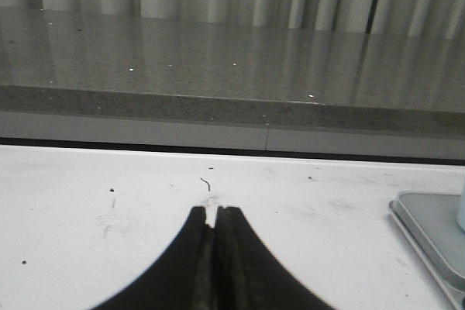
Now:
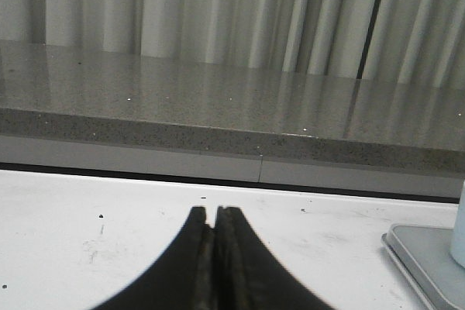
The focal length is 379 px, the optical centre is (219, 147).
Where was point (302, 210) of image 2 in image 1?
[309, 178]
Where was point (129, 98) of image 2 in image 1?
[131, 68]
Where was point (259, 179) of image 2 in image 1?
[265, 147]
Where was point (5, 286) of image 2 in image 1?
[24, 262]
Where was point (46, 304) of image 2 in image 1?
[65, 282]
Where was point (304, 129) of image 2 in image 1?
[311, 96]
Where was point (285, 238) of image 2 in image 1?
[292, 207]
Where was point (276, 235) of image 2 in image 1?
[283, 204]
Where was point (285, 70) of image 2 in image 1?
[291, 27]
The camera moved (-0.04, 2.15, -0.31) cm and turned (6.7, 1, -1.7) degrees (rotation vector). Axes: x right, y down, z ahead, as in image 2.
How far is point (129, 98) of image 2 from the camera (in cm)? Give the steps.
Match in image 1: (131, 68)
Lens distortion: small
With the camera's turn undone = (131, 68) rotated by (-6.7, -1, 1.7) degrees = (127, 110)
Shift in y = 110 - 98 = 12 px
Pixels from centre = 110 - 147 = -37 px
Depth = (focal length * move down - pixels from centre * move ahead) / shift = (379 * 2.15 - (-37) * (-0.31)) / 12 = (814.85 - 11.47) / 12 = 803.38 / 12 = 66.9 cm
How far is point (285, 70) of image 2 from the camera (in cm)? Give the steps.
Match in image 1: (291, 27)
Lens distortion: small
With the camera's turn undone = (291, 27) rotated by (-6.7, -1, 1.7) degrees = (285, 77)
Shift in y = 77 - 70 = 7 px, too small to triangulate
Depth by eye ≈ 117.9 cm
